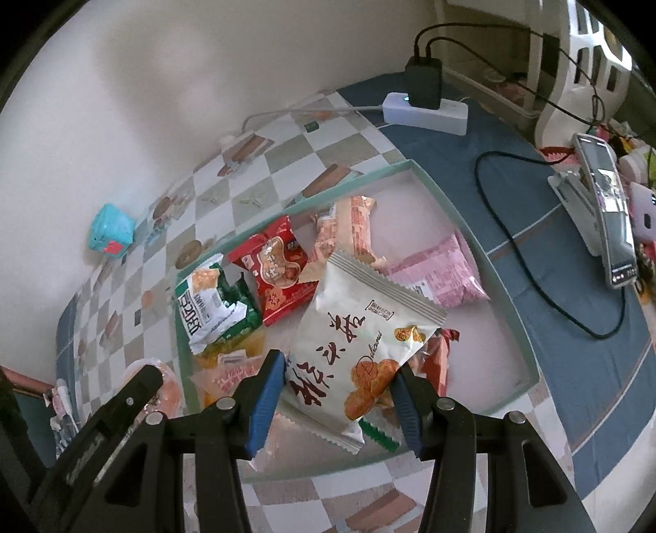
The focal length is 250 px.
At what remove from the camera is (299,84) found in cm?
33.0

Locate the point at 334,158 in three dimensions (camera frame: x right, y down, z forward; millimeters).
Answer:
(3, -161, 282)

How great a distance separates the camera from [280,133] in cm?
33.4

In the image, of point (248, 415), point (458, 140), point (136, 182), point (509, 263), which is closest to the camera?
point (248, 415)

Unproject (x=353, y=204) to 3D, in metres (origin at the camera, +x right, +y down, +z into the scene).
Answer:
(0.018, -0.071, 0.205)

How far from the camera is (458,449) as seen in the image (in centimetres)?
5.2

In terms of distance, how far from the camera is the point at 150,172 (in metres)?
0.345

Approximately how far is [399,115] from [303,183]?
16.2 cm

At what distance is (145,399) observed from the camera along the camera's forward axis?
0.381 feet

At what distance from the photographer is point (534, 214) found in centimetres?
19.2

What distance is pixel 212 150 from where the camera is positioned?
14.80 inches

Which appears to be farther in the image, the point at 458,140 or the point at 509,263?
the point at 458,140

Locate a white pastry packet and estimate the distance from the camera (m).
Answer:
(361,349), 0.104 m

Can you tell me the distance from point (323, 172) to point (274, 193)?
0.213 feet

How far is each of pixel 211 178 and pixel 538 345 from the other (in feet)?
1.559

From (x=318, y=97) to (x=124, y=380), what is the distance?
0.455m

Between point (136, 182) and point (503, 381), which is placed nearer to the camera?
point (503, 381)

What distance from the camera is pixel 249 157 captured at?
0.336 m
